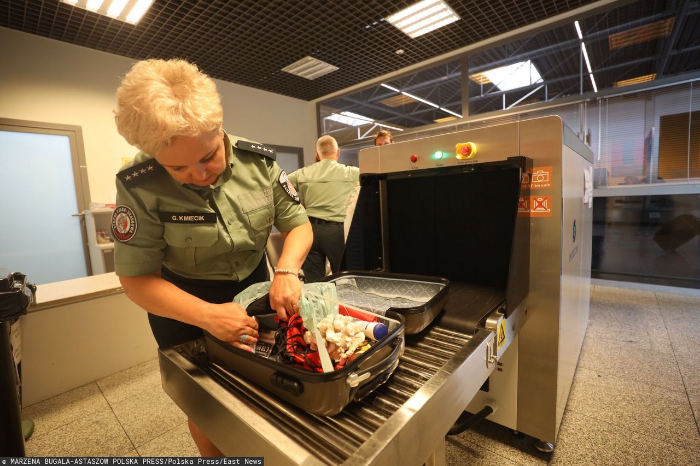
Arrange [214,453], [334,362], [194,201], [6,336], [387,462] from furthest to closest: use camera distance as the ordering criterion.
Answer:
[6,336], [214,453], [194,201], [334,362], [387,462]

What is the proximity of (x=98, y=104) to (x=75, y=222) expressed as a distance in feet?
4.29

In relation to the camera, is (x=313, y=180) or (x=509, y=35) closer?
(x=313, y=180)

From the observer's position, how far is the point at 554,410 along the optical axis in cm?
125

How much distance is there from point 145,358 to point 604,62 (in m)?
4.77

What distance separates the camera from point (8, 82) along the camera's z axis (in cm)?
313

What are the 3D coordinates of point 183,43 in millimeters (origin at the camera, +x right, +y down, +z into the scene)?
(-1788, -2038, 3604)

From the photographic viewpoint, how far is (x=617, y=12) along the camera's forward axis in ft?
10.1

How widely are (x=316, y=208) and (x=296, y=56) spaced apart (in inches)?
92.9

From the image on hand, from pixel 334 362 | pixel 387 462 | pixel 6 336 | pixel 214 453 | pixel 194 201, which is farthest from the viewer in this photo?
pixel 6 336

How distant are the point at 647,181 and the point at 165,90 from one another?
417cm

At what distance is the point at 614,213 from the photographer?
11.6 feet

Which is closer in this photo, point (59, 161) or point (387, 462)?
point (387, 462)

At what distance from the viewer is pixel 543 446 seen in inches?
53.0

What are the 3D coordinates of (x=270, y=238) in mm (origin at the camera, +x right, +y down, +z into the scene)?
(-538, 37, 2268)

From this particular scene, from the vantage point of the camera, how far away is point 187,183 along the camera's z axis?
0.77m

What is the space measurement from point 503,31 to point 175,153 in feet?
13.4

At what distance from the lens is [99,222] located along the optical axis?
3.58 meters

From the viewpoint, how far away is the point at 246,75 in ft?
14.8

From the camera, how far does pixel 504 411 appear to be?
4.54 ft

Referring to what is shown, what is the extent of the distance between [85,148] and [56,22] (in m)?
1.15

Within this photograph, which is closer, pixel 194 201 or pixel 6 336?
pixel 194 201

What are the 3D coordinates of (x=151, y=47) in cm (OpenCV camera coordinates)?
(-218, -204, 369)
